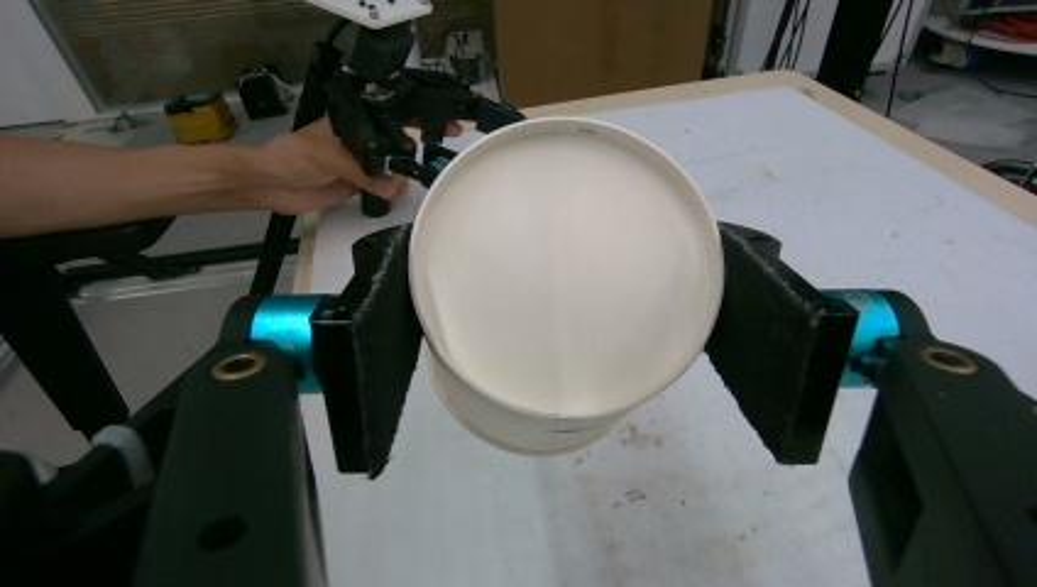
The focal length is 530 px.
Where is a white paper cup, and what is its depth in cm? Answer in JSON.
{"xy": [566, 258], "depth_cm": 9.7}
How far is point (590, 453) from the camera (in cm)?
26.2
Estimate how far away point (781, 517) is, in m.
0.231
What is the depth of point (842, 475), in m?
0.242
